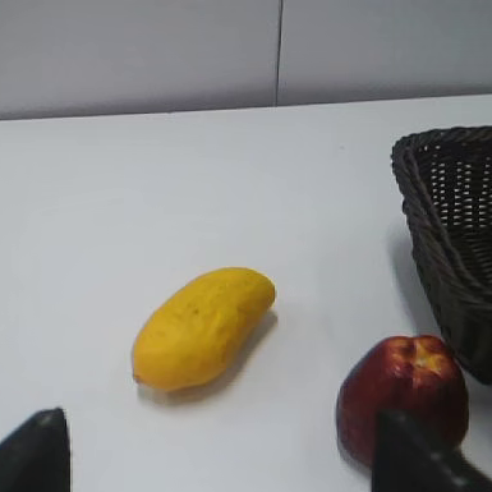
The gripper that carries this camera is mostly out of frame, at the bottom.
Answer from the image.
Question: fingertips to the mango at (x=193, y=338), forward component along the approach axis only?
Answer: around 27.7 cm

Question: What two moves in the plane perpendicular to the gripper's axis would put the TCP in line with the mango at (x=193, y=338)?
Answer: left 1.3 cm; down 10.6 cm

